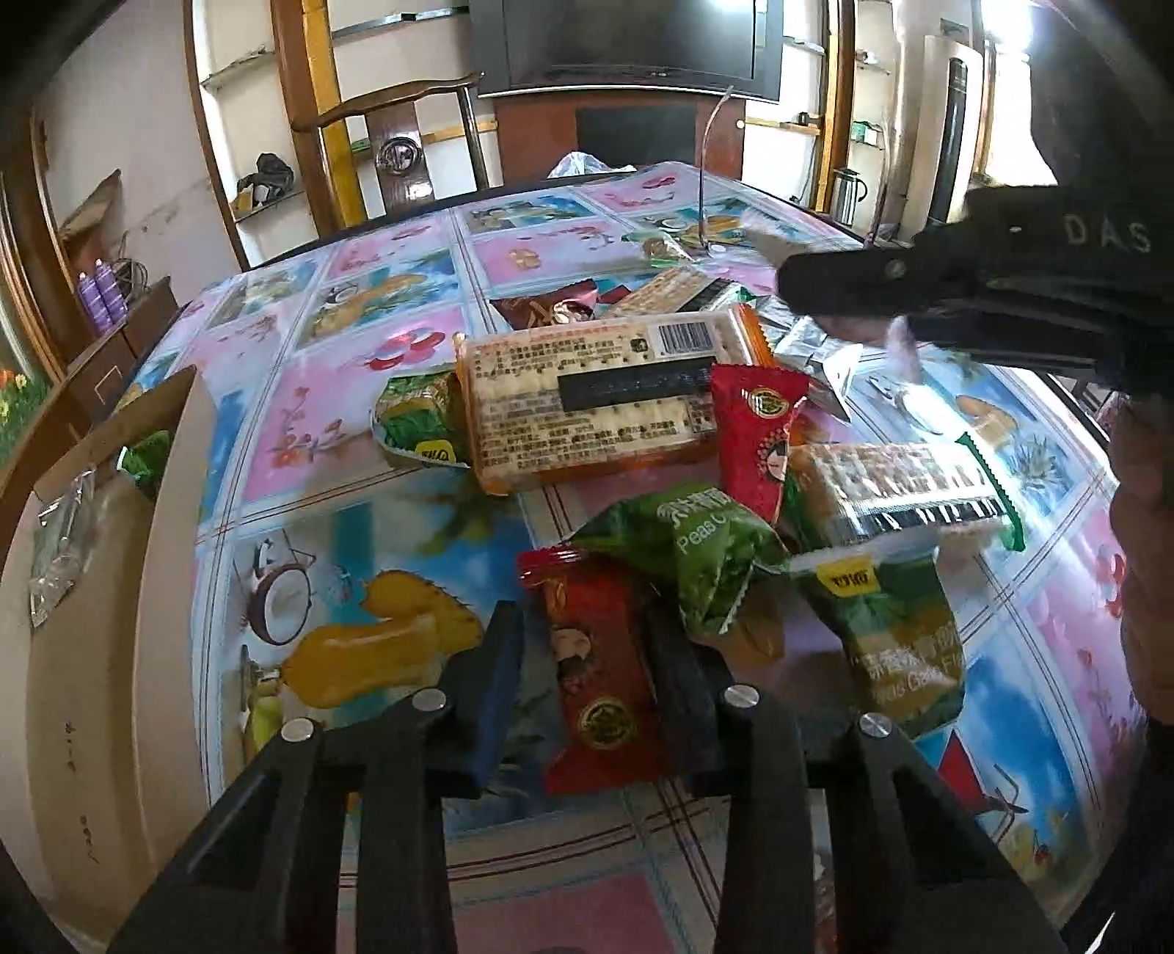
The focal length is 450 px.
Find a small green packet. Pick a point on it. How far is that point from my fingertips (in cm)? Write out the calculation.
Where the fingertips would meet: pixel (584, 611), depth ≈ 13.1 cm
Small green packet: pixel (690, 538), depth ≈ 10.3 cm
Ahead = object depth − fingertip depth = 10.3 − 13.1 = -2.8 cm
Right of the fingertips ≈ 2.5 cm
Down from the fingertips ≈ -2.5 cm
Total distance = √(ahead² + right² + down²) = √((-2.8)² + 2.5² + (-2.5)²) = 4.5 cm
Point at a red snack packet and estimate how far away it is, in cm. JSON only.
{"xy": [588, 601], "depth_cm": 11.8}
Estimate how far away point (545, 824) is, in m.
0.09
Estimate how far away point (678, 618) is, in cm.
10.3
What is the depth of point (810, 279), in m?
0.10
